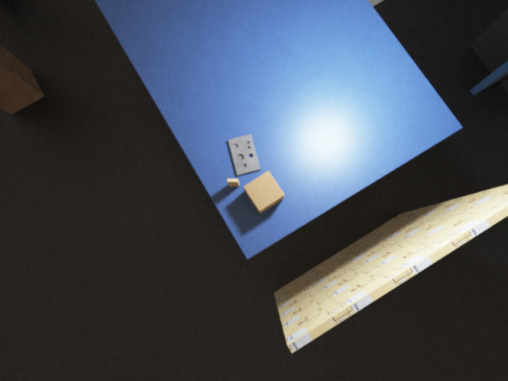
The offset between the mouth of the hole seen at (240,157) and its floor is 7 mm.
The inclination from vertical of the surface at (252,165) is 90°.
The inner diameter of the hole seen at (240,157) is 23 mm.
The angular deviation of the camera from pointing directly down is 10°.
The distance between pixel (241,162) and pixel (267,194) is 153 mm.
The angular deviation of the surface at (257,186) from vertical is 90°.
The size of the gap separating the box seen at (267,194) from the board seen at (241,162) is 29 mm.
